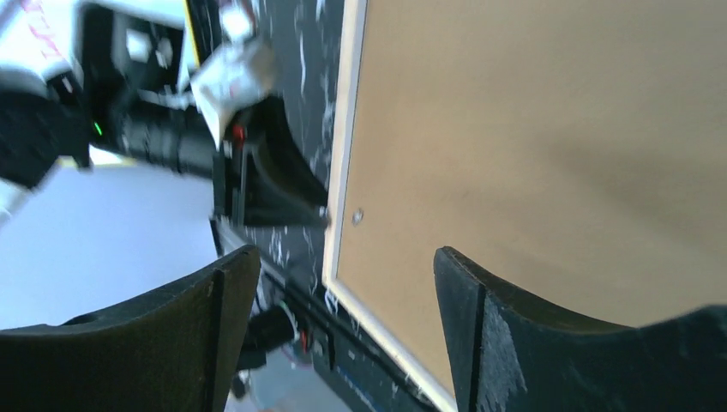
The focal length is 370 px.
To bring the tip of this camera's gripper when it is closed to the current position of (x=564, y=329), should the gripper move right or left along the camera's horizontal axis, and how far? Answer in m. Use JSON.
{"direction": "right", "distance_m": 0.042}

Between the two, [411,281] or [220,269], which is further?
[411,281]

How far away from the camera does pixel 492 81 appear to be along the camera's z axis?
0.697ft

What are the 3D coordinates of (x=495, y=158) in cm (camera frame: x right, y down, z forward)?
(8.0, -3.1, 22.5)

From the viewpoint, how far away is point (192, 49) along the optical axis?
51.0cm

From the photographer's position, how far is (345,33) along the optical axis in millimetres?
280

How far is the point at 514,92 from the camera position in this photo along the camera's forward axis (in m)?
0.205

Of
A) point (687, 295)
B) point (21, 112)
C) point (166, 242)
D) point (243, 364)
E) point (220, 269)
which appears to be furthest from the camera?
point (166, 242)

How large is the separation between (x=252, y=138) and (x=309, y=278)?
24.9 cm

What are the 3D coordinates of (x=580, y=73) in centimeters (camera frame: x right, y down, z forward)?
(10.4, -6.6, 17.7)

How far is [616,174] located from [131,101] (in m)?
0.334

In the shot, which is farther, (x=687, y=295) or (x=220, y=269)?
(x=687, y=295)

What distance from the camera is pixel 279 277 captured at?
0.573m

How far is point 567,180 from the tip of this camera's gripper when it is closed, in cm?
12.9

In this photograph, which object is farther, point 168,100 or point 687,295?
point 168,100

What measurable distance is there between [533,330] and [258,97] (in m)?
0.253

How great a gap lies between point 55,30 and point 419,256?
55.9 centimetres

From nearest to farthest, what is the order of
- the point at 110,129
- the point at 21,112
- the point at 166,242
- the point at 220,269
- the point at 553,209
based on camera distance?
the point at 220,269, the point at 553,209, the point at 21,112, the point at 110,129, the point at 166,242

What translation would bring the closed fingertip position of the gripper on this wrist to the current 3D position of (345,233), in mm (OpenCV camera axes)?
(-10, 6, 218)

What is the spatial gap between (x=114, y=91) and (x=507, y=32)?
0.930 feet

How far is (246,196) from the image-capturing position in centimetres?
31.9

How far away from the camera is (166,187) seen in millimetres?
697

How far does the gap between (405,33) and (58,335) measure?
247 mm

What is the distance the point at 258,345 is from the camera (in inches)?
19.89

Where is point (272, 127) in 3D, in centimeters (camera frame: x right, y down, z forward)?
(-7.7, -6.9, 31.1)

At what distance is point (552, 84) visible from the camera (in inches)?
7.42

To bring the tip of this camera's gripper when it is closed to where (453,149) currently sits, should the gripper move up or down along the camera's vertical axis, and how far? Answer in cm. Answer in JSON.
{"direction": "up", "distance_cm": 5.7}
